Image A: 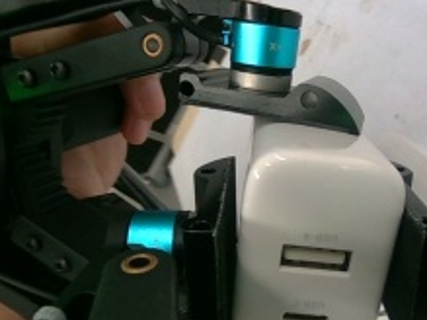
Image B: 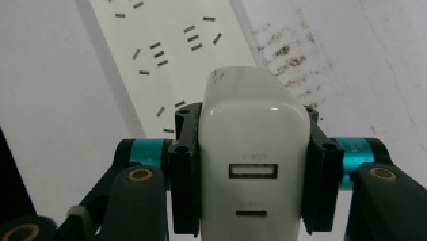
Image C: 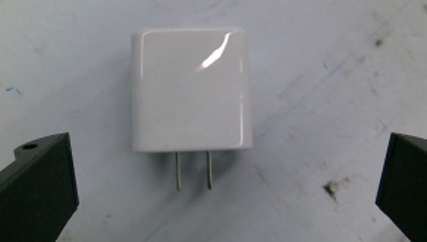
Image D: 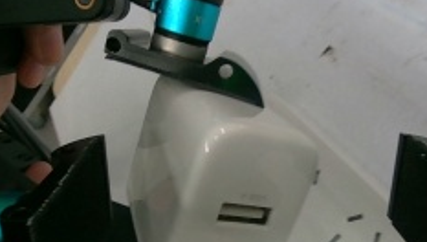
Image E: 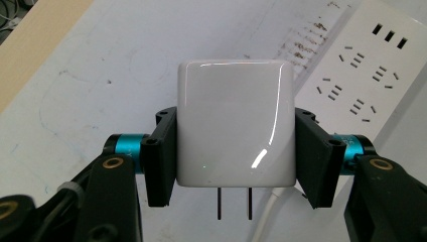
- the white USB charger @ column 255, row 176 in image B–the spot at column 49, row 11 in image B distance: 9.2 inches
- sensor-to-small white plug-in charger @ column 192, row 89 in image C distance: 4.6 inches
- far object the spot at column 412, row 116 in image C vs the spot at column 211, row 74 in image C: the spot at column 412, row 116 in image C
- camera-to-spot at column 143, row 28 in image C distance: 6.0 inches
